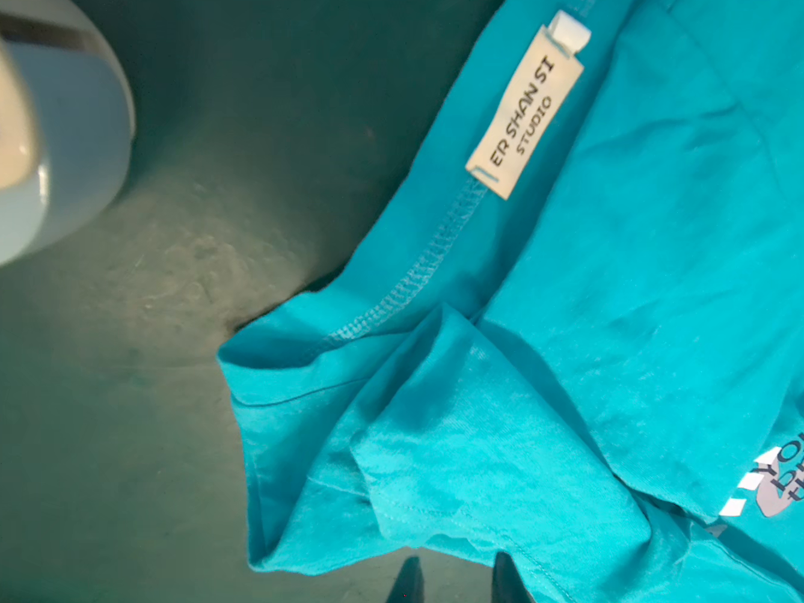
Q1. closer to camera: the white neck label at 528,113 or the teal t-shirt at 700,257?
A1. the white neck label

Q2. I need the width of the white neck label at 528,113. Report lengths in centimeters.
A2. 1.6 cm

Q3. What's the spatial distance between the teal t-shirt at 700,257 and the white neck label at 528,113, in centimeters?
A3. 7.7 cm

